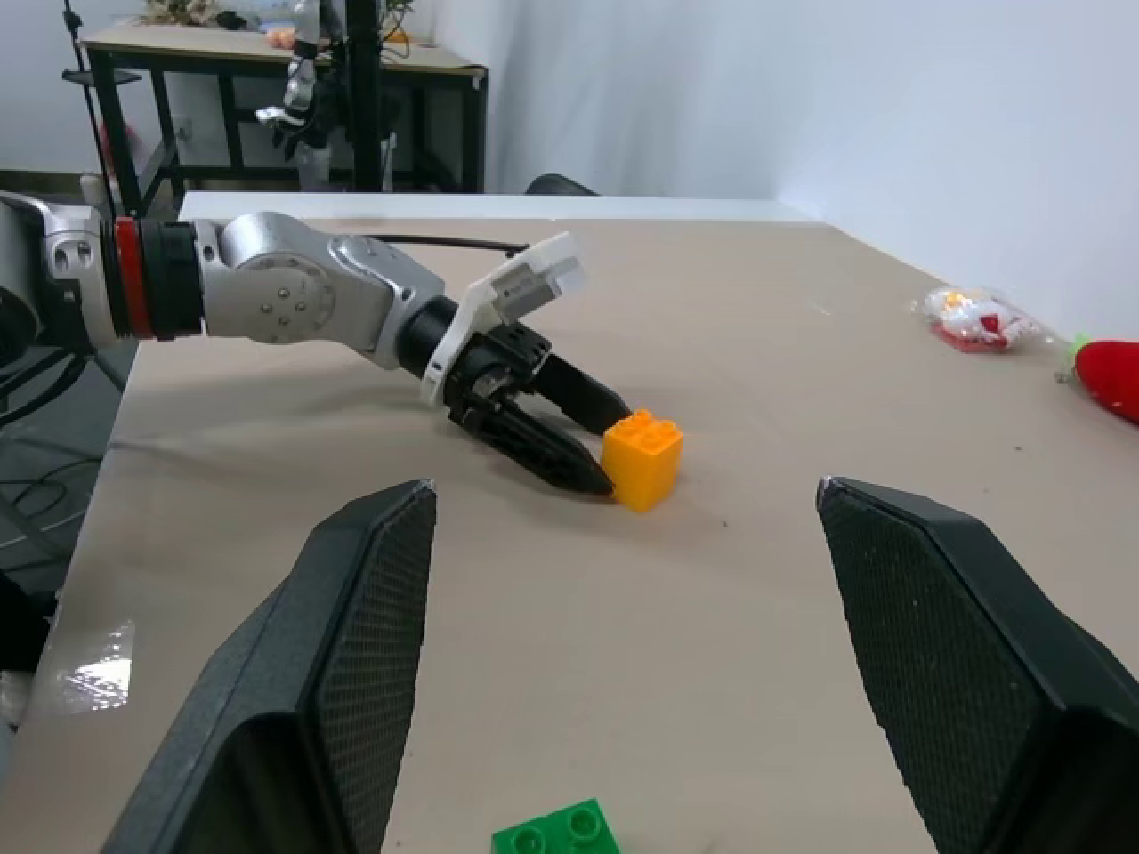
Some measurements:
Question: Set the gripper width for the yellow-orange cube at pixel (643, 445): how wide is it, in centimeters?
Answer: About 4.0 cm

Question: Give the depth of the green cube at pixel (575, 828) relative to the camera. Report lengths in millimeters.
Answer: About 186 mm

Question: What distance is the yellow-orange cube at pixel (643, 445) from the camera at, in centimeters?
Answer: About 34.4 cm

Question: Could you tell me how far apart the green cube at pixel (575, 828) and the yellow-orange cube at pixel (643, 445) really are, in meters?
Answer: About 0.189 m

